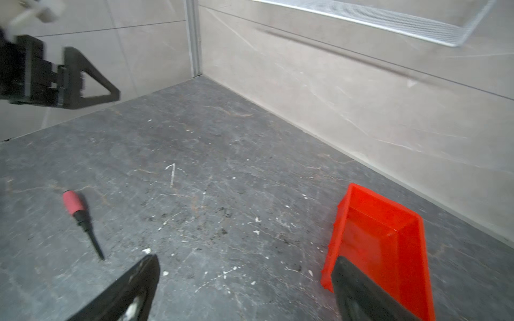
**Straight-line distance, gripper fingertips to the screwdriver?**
16.1 inches

